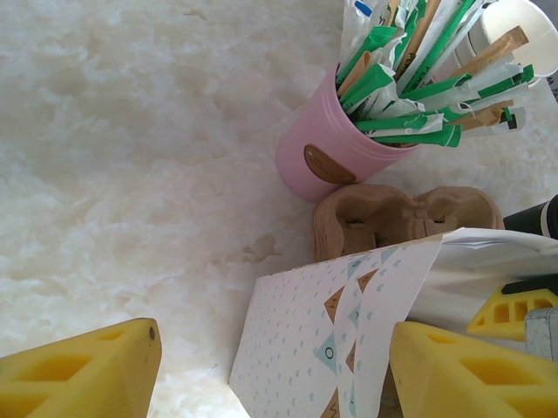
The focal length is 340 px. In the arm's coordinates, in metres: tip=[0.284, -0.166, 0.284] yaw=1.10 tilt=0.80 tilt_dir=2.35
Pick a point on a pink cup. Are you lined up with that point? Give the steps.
Pink cup: pixel (324, 154)
Going straight down, the gripper lands at: (191, 321)
Error right in the picture: about 0.100 m
Error up in the picture: about 0.148 m
Picture right, in the arm's axes = (cos(yaw), sin(yaw)) = (cos(1.10), sin(1.10)) = (0.454, 0.891)
Picture up, in the arm's axes = (-sin(yaw), cos(yaw)) = (-0.891, 0.454)
Move = error right * picture right + error up * picture up = 0.100 * (0.454, 0.891) + 0.148 * (-0.891, 0.454) = (-0.086, 0.156) m
New position = tip + move = (0.284, -0.166) + (-0.086, 0.156) = (0.198, -0.010) m
Length of the move = sqrt((-0.086)^2 + 0.156^2) = 0.178 m
Lined up (within 0.02 m)? 0.178 >= 0.02, so no
